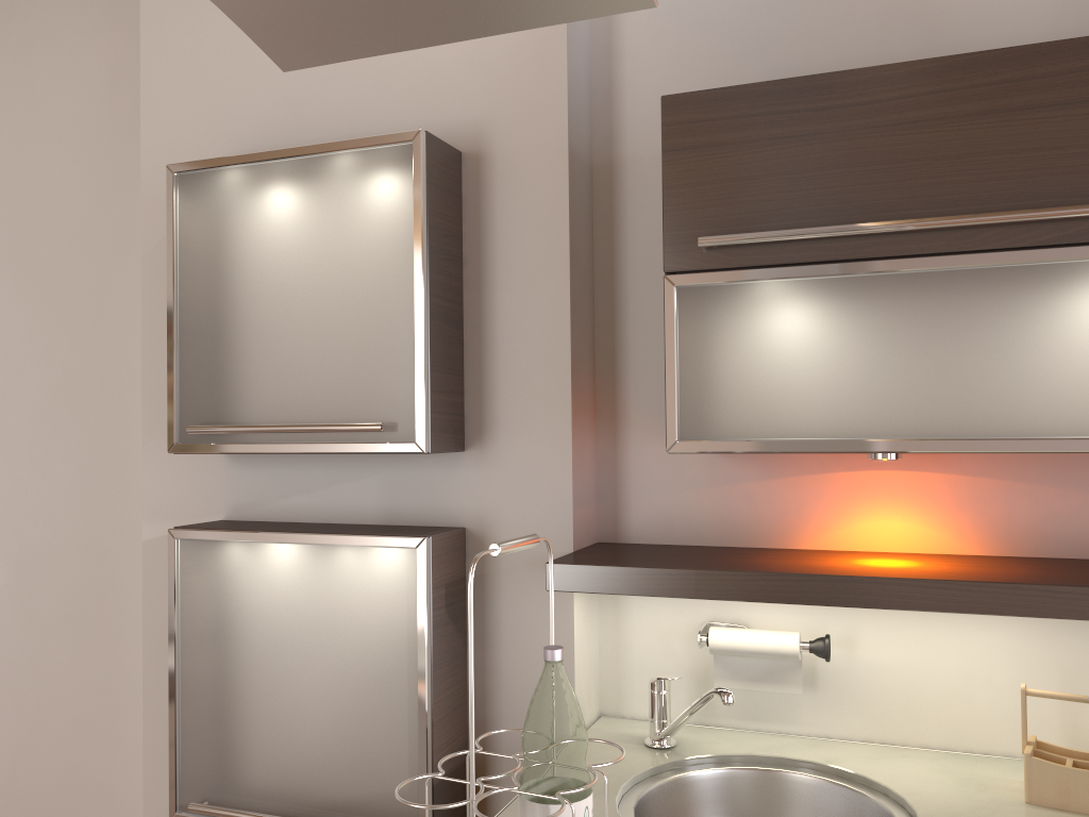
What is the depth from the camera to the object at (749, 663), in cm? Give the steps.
Edge pixels: (708, 649), (801, 655)
Real size across the line of sight ≈ 17.2 cm
Size in pixels = √((801 − 708)² + (655 − 649)²) = 93 px
Focal length ≈ 940 px
Distance = focal length × real size / size in pixels = 940 × 17.2 / 93 = 173.8 cm
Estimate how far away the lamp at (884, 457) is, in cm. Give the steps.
Edge pixels: (868, 455), (901, 455)
Real size across the line of sight ≈ 5.6 cm
Size in pixels = 901 − 868 = 33 px
Distance = focal length × real size / size in pixels = 940 × 5.6 / 33 = 159.5 cm
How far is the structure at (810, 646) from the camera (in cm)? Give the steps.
Edge pixels: (699, 632), (831, 649)
Real size across the line of sight ≈ 24.9 cm
Size in pixels = √((831 − 699)² + (649 − 632)²) = 133 px
Distance = focal length × real size / size in pixels = 940 × 24.9 / 133 = 176.0 cm
